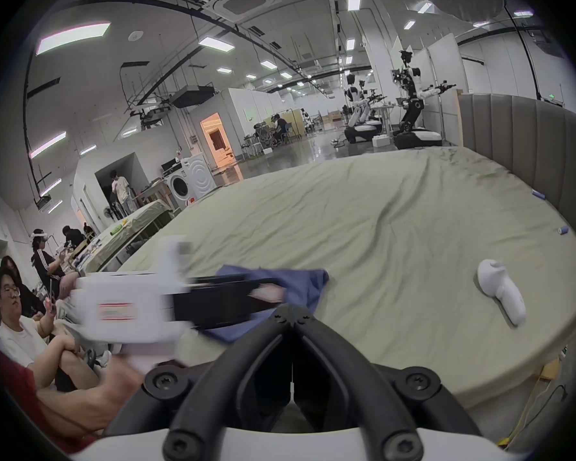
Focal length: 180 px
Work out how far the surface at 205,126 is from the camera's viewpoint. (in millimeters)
About 6727 mm.
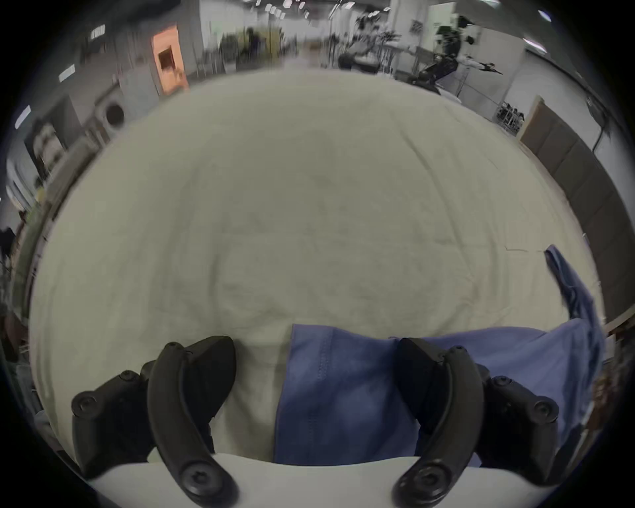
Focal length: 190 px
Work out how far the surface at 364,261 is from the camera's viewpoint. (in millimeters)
About 137 mm.
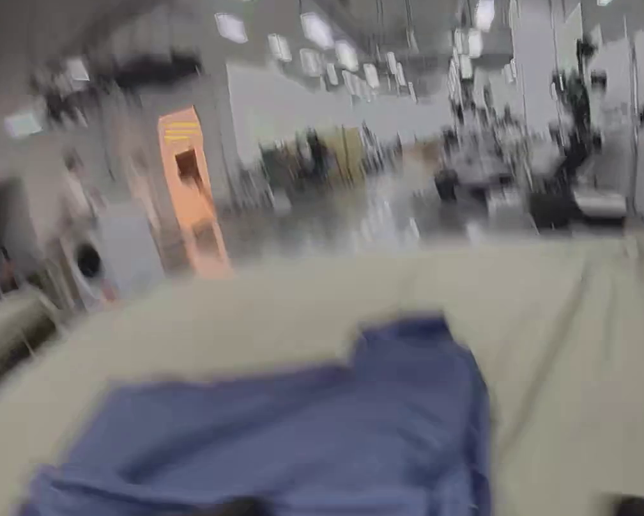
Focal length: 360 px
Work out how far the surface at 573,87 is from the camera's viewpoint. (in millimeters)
About 1904 mm.
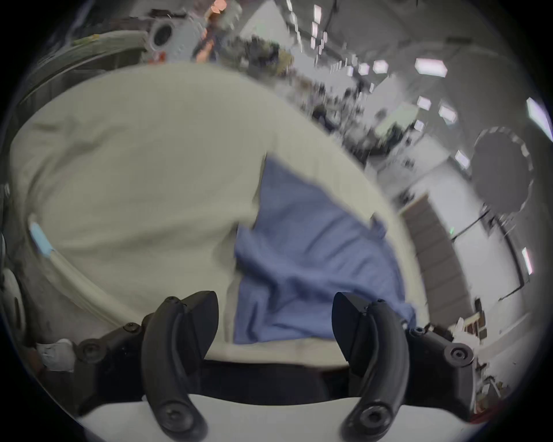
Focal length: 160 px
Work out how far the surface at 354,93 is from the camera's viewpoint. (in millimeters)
About 2737 mm.
